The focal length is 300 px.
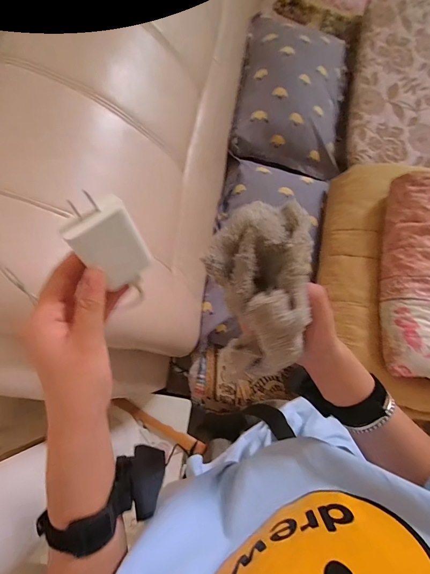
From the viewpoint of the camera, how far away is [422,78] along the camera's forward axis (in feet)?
3.505

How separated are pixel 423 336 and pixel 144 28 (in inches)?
33.82

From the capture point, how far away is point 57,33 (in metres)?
0.507

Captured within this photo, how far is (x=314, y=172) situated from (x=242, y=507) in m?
1.034

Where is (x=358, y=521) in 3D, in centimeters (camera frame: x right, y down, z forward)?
(11.0, 17.9, 23.1)

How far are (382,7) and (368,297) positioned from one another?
1.171m

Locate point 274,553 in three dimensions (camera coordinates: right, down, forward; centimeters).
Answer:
(4.5, 20.1, 22.9)

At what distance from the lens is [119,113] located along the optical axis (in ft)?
1.706

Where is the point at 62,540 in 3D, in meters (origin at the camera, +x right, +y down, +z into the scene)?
(-0.116, 0.193, 0.232)

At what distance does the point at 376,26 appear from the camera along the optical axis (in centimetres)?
118.5

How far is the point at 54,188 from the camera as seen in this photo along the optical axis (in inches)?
19.20

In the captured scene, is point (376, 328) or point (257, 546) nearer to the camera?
point (257, 546)

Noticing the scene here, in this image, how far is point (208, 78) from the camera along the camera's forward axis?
80.9 cm

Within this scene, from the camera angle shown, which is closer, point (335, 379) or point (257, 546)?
point (257, 546)

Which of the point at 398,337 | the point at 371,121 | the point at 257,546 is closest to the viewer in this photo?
the point at 257,546

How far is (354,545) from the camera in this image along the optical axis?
210 millimetres

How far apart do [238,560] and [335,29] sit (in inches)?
70.09

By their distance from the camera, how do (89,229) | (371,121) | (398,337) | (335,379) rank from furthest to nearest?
(371,121) → (398,337) → (335,379) → (89,229)

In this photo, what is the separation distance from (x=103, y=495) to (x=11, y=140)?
46.7 cm

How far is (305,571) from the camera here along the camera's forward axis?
0.667 feet

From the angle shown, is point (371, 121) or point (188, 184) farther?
point (371, 121)

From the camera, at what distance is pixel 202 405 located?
0.925 metres

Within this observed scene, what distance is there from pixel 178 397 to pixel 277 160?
0.863 metres
